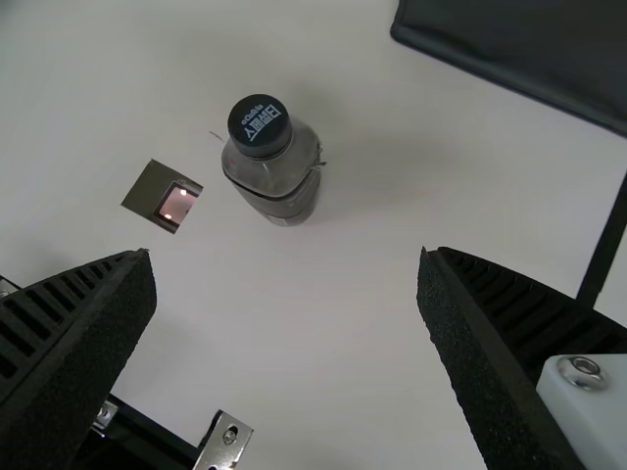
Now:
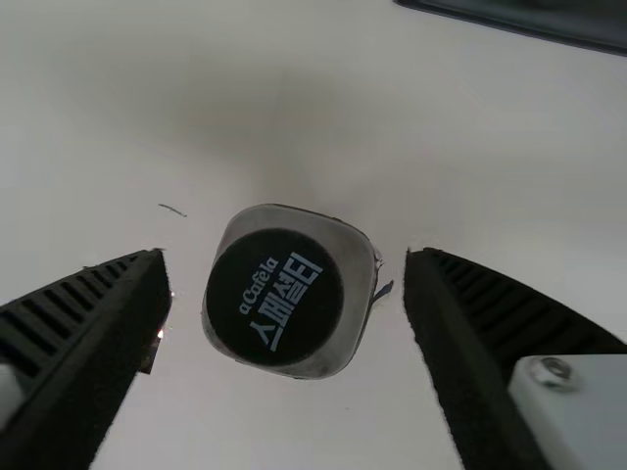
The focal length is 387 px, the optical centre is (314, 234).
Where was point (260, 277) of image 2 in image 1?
[253, 111]
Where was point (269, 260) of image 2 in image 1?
[259, 105]
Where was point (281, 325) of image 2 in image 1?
[258, 132]
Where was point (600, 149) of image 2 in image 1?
[509, 157]
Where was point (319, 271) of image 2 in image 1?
[279, 114]
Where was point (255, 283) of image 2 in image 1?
[250, 113]
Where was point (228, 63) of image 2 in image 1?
[276, 55]
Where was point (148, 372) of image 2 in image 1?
[174, 231]
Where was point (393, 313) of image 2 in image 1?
[342, 231]
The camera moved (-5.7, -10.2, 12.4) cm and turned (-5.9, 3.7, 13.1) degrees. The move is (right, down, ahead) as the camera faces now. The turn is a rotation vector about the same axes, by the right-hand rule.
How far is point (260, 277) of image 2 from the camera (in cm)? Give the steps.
Same point in image 1: (253, 111)
Lens distortion: small
With the camera's turn undone = (253, 111) rotated by (5.9, -3.7, -13.1) degrees = (192, 85)
Disparity in y = 85 - 277 = -192 px
Pixels from centre = 85 - 234 = -149 px
Depth = (focal length * move down - pixels from centre * move ahead) / disparity = (387 * (-10.2) - (-149) * 12.4) / (-192) = (-3947.4 - (-1847.6)) / (-192) = -2099.8 / (-192) = 10.9 cm
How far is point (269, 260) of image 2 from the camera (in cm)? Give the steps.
Same point in image 1: (259, 105)
Lens distortion: small
With the camera's turn undone = (259, 105) rotated by (5.9, -3.7, -13.1) degrees = (197, 77)
Disparity in y = 77 - 260 = -183 px
Pixels from centre = 77 - 234 = -157 px
Depth = (focal length * move down - pixels from centre * move ahead) / disparity = (387 * (-10.2) - (-157) * 12.4) / (-183) = (-3947.4 - (-1946.8)) / (-183) = -2000.6 / (-183) = 10.9 cm
